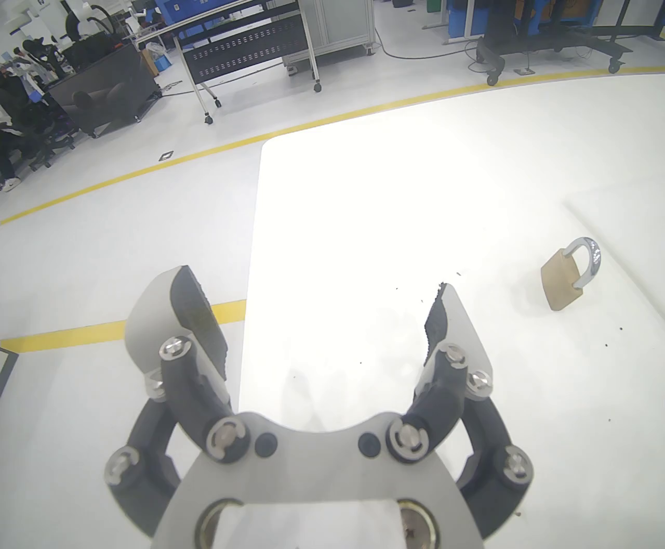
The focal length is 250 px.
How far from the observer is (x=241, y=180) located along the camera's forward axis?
5.992 feet

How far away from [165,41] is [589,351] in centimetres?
801.3

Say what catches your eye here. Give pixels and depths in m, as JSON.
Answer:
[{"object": "lock", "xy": [561, 283], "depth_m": 0.199}]

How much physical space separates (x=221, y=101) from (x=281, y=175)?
3302 mm

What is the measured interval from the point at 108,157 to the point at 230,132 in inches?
68.04

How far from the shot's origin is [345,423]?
0.665ft

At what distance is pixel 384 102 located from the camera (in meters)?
1.96

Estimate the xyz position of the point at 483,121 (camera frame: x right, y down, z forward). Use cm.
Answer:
(25.2, -23.9, 37.3)

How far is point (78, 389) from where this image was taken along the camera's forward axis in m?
1.16

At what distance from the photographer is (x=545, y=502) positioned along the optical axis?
15.0cm

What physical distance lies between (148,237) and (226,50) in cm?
177.6

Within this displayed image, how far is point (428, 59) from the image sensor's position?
2.26 metres

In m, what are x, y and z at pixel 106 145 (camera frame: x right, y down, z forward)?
(-2.809, -1.668, 3.036)

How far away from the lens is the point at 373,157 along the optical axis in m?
0.38

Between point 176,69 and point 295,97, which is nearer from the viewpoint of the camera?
point 295,97

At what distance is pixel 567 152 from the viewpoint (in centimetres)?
30.7

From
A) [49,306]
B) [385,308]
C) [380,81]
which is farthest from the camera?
[380,81]

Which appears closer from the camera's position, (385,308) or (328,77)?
(385,308)
